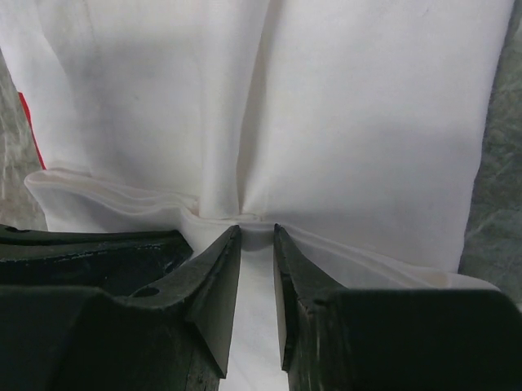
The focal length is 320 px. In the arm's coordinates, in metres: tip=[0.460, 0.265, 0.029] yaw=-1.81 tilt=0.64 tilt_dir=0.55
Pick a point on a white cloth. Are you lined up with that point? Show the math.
White cloth: at (327, 118)
Where the gripper would land if lowered vertically: (256, 233)
Error right in the picture ≈ 0.029 m
Error up in the picture ≈ 0.055 m
Picture right, in the arm's axes = (cos(yaw), sin(yaw)) = (cos(-1.81), sin(-1.81)) = (-0.237, -0.972)
Picture up, in the arm's axes = (-sin(yaw), cos(yaw)) = (0.972, -0.237)
Move = error right × picture right + error up × picture up = 0.029 × (-0.237, -0.972) + 0.055 × (0.972, -0.237) = (0.047, -0.041) m
Goal = tip + move = (0.460, 0.265) + (0.047, -0.041) = (0.507, 0.224) m
Length of the move = √(0.047² + (-0.041)²) = 0.062 m
Lined up (within 0.02 m)? 0.062 ≥ 0.02, so no
